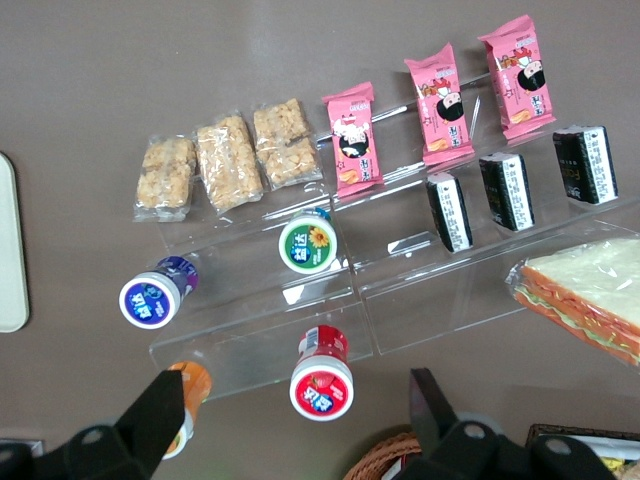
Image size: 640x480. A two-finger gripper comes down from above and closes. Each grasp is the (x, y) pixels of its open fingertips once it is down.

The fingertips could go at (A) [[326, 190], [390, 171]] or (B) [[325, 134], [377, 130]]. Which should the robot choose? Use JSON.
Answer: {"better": "B", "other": "blocked"}

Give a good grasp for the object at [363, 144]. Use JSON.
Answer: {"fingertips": [[325, 150], [380, 141]]}

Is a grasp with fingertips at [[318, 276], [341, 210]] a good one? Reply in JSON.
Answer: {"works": true}

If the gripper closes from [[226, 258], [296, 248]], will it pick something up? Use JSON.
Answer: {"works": false, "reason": "finger_hits_object"}

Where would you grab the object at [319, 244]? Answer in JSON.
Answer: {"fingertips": [[273, 229], [345, 247]]}

